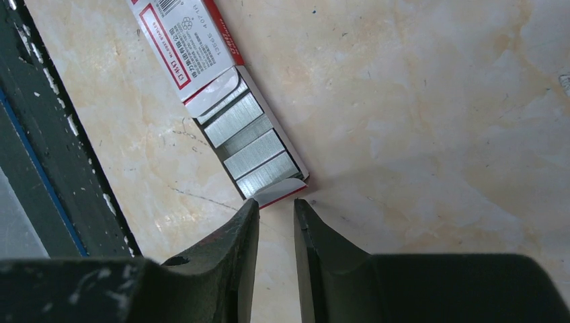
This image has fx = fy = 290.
depth from camera for pixel (160,38)
Answer in inches.
Answer:
6
Please report the distance between the lens and pixel (481,190). Answer in inches.
Answer:
5
Is pixel (542,128) in excess of 2 inches from the lens? Write 1 for yes and 0 for no.
Answer:
1
Pixel (91,185) vs pixel (298,77): is the first one nearer the camera? Write 1 for yes and 0 for no.
Answer:
0
depth of pixel (219,49)
Answer in inches.
Answer:
5
Depth to pixel (247,182), please. Answer in inches.
Answer:
6
